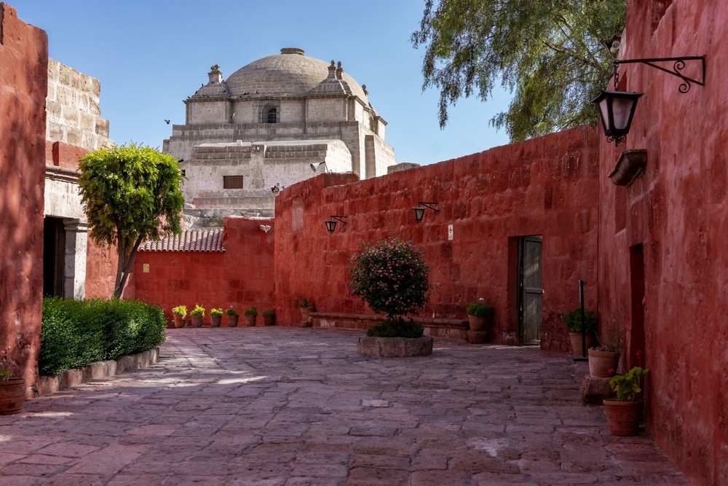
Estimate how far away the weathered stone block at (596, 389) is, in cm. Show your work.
Edges: (580, 390), (612, 390)
Physical size ≈ 26.9 cm
Apparent size = 612 - 580 = 32 px
Focal length ≈ 750 px
Distance = focal length · physical size / apparent size = 750 · 26.9 / 32 = 630.5 cm
